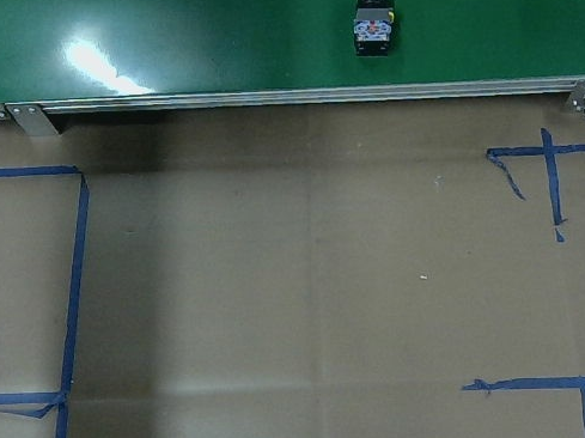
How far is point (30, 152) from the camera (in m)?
0.907
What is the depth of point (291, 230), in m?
0.855
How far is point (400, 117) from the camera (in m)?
0.901
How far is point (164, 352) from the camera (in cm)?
80.7
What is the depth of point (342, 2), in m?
0.883
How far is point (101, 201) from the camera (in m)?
0.874
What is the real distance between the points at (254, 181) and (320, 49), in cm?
15.3
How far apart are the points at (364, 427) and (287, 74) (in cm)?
35.2
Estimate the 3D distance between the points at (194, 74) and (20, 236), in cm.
24.7
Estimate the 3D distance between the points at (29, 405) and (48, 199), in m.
0.212
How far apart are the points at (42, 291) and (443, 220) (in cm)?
41.0
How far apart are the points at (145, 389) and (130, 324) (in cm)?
6.6
